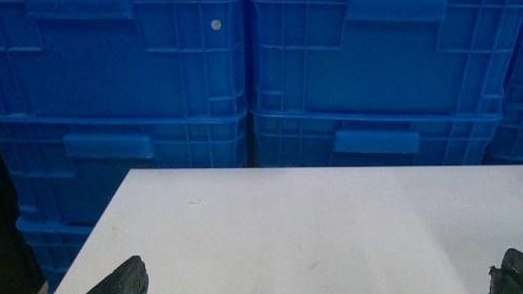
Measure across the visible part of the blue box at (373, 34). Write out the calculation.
Actual size ≈ 30.0 cm
Endpoints: (253, 34), (517, 34)
Apparent size = 517 − 253 = 264 px
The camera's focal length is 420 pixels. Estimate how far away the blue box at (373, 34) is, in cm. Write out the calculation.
Depth = focal length × actual size ÷ apparent size = 420 × 30.0 ÷ 264 = 47.7 cm
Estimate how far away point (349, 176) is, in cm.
49.6
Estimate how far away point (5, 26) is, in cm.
42.6
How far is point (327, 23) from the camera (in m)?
0.459
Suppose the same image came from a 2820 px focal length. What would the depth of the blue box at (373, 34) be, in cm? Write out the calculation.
Depth = focal length × actual size ÷ apparent size = 2820 × 30.0 ÷ 264 = 320.5 cm
